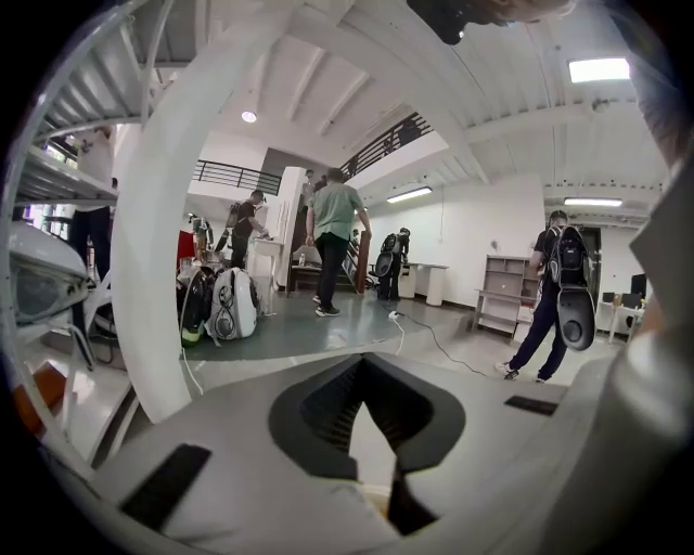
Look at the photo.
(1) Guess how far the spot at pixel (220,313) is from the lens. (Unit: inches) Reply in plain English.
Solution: The z-distance from the camera to the spot at pixel (220,313) is 28.3in.
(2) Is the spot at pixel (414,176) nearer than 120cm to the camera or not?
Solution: no
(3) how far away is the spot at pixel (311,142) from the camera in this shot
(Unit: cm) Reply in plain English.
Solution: From the lens, the spot at pixel (311,142) is about 486.4cm away.
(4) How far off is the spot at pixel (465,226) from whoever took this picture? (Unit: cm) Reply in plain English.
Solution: The camera sees the spot at pixel (465,226) at a depth of 244.8cm.
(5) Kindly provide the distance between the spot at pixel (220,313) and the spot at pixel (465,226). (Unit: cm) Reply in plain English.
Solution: The actual distance between the spot at pixel (220,313) and the spot at pixel (465,226) is close to 333.9cm.
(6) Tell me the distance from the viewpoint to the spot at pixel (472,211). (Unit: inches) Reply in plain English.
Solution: Seen from the camera, the spot at pixel (472,211) lies at a depth of 92.2in.
